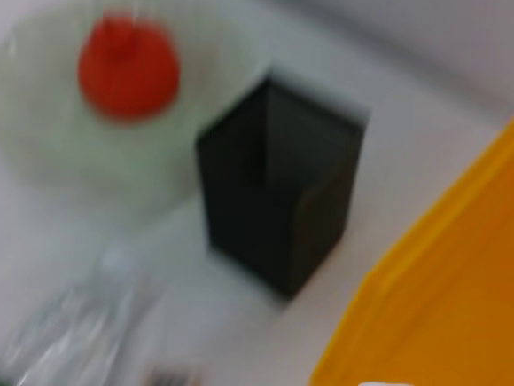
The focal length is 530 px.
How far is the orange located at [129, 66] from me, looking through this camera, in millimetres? 433 mm
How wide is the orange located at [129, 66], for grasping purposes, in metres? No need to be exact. 0.08 m
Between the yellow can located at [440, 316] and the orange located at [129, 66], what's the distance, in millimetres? 294 mm
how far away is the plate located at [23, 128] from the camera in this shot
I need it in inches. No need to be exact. 17 in
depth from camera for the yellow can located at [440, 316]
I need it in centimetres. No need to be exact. 35 cm
